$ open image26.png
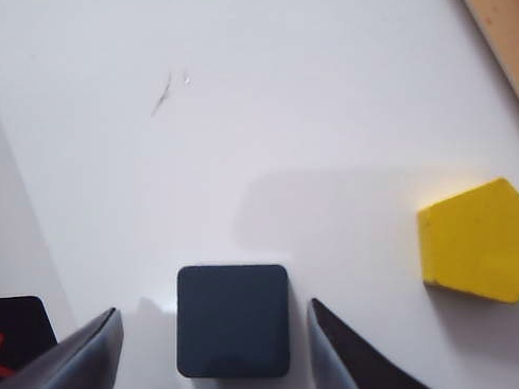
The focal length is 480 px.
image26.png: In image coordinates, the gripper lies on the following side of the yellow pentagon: left.
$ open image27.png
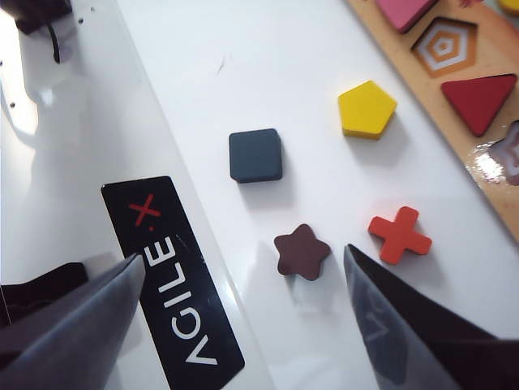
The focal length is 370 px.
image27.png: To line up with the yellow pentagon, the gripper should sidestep right.
